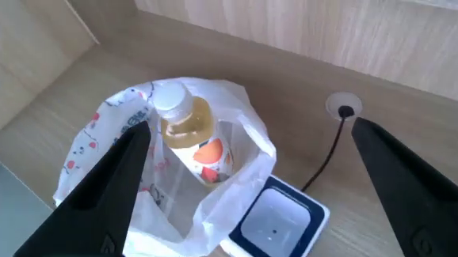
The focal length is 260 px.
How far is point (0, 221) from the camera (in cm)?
128.0
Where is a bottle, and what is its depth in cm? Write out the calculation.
Pixel: (192, 137)
Opposite edges: (167, 146), (216, 122)
Apparent size = sqrt((216 - 167)**2 + (146 - 122)**2) = 55 px
Physical size ~ 6.3 cm
Distance = focal length * physical size / apparent size = 260 * 6.3 / 55 = 29.8 cm
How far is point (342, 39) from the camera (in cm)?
42.9
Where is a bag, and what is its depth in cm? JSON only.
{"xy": [187, 217], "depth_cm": 37.7}
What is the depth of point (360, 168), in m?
0.379
